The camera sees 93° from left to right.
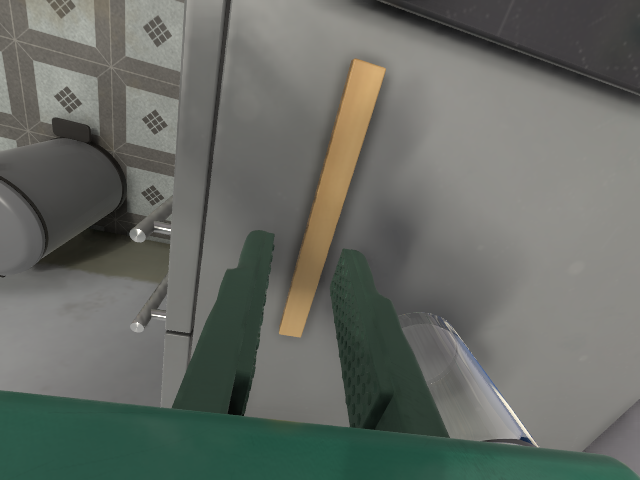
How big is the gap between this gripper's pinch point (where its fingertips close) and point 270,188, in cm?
4.6

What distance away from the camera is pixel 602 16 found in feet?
0.42

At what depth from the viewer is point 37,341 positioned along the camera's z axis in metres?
0.62

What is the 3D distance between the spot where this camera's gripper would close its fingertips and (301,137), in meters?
0.06

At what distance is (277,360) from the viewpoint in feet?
0.76

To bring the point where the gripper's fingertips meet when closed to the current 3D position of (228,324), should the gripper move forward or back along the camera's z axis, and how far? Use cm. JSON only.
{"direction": "back", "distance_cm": 7.2}

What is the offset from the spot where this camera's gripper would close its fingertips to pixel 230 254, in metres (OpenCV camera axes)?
(-0.048, 0.005, 0.043)

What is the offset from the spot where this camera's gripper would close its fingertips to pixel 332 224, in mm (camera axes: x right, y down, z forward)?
(15, -12, 28)

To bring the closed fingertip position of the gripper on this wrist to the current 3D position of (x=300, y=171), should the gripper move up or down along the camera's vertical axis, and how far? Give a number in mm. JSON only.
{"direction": "up", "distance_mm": 41}

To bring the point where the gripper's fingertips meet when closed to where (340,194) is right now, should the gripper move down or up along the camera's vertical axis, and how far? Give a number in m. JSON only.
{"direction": "up", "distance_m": 0.028}

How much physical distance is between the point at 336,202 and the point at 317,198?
0.035ft

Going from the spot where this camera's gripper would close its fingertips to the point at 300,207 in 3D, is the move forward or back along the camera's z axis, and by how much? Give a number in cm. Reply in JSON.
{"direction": "forward", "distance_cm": 3.2}

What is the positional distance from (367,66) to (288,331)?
16.4 cm

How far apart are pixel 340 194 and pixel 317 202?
0.044ft

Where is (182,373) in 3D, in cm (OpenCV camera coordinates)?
(-10.7, 10.4, 23.6)

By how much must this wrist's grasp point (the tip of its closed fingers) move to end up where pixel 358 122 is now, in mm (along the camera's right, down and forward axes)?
(27, -61, 4)

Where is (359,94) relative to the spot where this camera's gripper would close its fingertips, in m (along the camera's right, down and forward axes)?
(0.027, -0.073, -0.002)

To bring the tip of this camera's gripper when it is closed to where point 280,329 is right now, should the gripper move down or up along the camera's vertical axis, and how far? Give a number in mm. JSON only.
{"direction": "down", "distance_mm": 57}

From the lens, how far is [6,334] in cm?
62.1

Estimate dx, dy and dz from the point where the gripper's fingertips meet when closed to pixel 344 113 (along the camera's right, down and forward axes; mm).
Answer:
(20, -65, 2)
